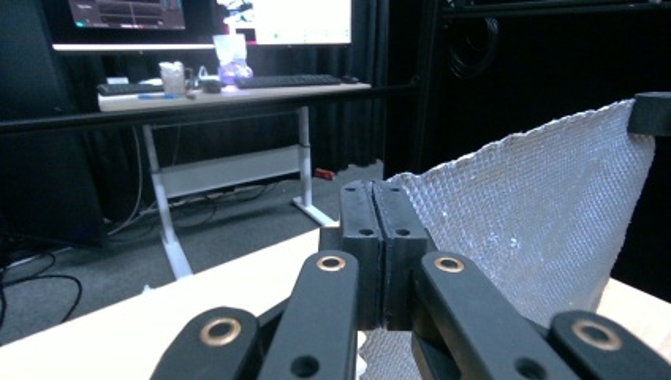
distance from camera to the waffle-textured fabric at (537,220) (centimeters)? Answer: Its depth is about 19.7 cm.
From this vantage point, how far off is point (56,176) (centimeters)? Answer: Point (56,176) sits about 129.4 cm away.
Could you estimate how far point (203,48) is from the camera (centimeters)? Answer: The camera is 144.8 cm from point (203,48).
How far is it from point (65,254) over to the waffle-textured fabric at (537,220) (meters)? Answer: Looks like 1.968 m.
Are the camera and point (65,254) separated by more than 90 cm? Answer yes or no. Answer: yes
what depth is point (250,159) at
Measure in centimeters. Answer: Around 173.5 cm.
